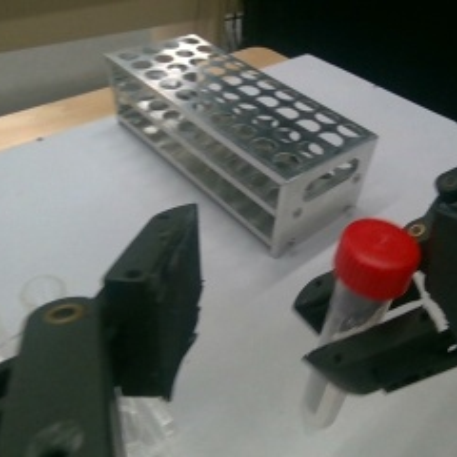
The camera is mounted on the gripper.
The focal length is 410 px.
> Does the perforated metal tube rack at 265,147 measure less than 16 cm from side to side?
Yes.
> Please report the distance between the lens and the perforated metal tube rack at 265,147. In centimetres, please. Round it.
Looks like 29 cm.
